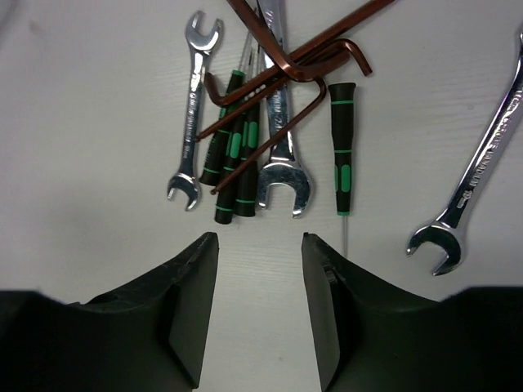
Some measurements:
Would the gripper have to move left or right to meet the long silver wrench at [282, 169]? right
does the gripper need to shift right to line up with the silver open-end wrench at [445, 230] yes
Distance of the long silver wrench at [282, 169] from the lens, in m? 0.257 m
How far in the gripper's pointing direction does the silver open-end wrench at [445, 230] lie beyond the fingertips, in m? 0.047 m
